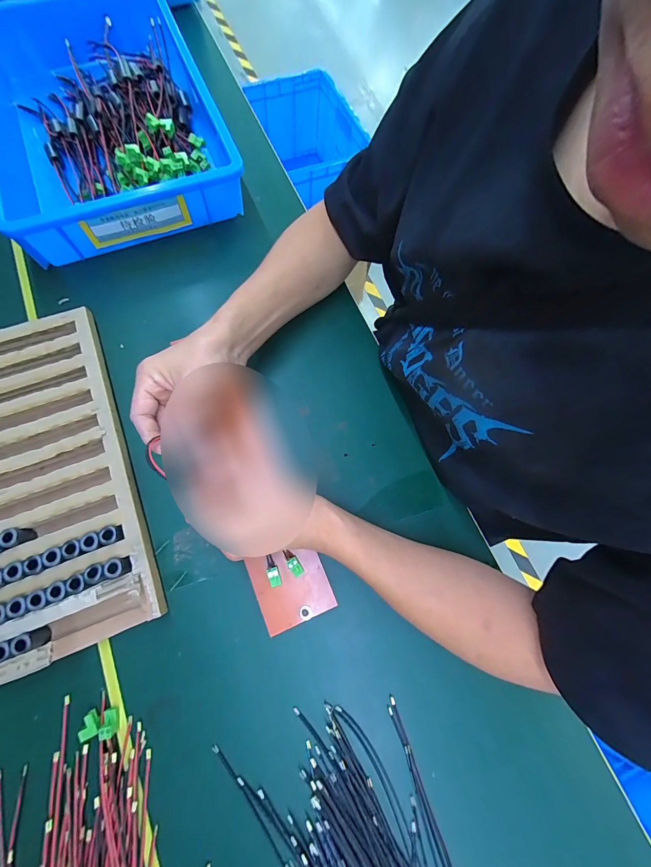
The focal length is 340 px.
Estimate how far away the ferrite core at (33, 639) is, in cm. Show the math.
Opposite edges: (10, 649), (52, 633)
Real span ~ 4.1 cm
Span in pixels = sqrt((52 - 10)**2 + (649 - 633)**2) = 45 px
Depth = focal length * real span / span in pixels = 340 * 4.1 / 45 = 31.0 cm
